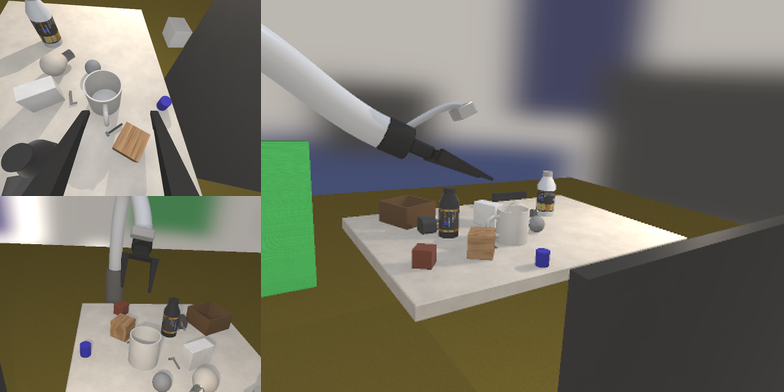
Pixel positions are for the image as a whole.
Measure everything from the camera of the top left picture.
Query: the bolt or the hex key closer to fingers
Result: The bolt.
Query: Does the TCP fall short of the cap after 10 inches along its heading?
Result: No.
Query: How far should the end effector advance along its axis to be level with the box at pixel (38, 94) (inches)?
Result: 3.8 inches.
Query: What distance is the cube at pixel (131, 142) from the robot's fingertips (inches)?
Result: 4.4 inches.
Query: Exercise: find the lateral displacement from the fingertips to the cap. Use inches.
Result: Right by 3.7 inches.
